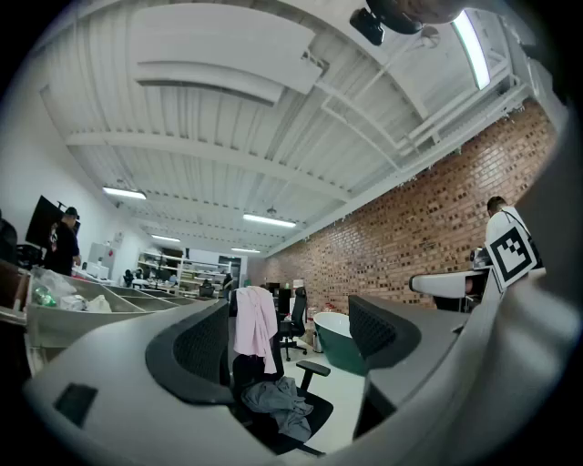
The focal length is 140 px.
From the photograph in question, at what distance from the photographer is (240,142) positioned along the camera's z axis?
1.607 m

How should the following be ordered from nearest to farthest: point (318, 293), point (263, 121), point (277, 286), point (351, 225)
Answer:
1. point (263, 121)
2. point (351, 225)
3. point (318, 293)
4. point (277, 286)

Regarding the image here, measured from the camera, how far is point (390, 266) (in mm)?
1606

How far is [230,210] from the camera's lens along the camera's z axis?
3.219 metres

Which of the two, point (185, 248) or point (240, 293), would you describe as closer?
point (240, 293)

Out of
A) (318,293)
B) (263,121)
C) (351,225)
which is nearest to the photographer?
(263,121)

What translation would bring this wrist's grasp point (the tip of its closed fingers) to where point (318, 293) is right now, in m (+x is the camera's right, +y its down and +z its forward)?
(0.660, 1.373, 2.703)

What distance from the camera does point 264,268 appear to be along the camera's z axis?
5.764 metres

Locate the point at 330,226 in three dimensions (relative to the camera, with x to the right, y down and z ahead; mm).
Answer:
(925, -66, 2923)

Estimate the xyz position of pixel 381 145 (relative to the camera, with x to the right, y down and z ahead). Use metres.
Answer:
(1.286, -1.164, 1.495)

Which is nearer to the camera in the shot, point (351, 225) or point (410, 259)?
point (410, 259)

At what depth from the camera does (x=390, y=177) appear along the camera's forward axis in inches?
70.01

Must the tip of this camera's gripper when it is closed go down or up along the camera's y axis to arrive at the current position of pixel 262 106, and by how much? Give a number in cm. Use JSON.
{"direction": "up", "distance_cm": 139.9}

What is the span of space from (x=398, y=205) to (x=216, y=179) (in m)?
3.020

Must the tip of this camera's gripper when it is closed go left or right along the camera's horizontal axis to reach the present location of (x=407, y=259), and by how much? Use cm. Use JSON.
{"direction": "right", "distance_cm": 153.4}

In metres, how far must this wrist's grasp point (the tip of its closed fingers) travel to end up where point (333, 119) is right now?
1.872

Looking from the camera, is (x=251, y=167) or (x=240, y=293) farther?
(x=251, y=167)

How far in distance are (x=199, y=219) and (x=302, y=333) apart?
4060 millimetres

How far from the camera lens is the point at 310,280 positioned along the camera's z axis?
125.15 inches

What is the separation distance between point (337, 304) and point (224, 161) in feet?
9.790

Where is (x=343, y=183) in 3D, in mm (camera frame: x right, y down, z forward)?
(1036, -854, 2365)

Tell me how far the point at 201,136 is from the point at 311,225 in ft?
9.890

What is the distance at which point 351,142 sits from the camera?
1.564 m

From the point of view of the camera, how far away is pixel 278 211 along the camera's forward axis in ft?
11.063

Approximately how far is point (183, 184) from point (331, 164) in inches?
109.55

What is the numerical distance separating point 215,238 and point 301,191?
4156mm

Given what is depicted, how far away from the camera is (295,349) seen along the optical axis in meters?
1.900
